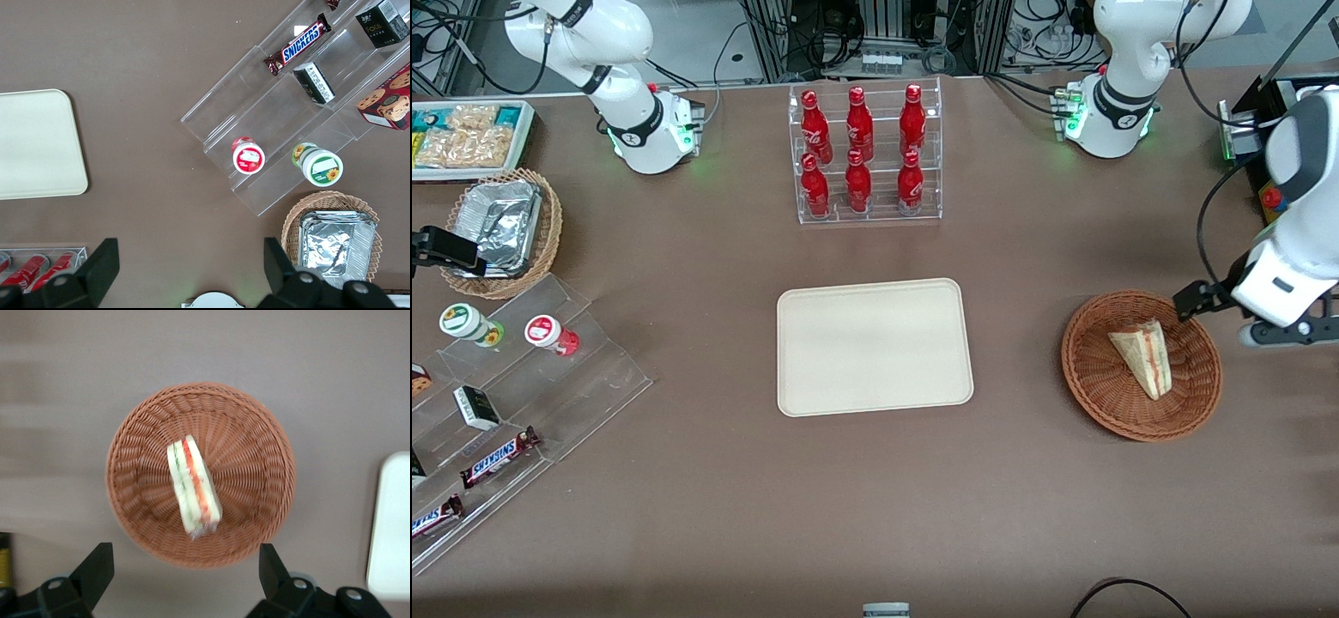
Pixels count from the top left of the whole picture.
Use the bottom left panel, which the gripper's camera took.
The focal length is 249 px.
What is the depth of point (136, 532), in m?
0.402
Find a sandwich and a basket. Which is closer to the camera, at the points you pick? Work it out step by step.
Sandwich: at (193, 488), depth ≈ 34.1 cm
Basket: at (256, 448), depth ≈ 41.6 cm
Compare the depths: 34.1 < 41.6
Closer to the camera: sandwich
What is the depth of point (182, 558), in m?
0.409
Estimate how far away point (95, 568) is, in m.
0.123
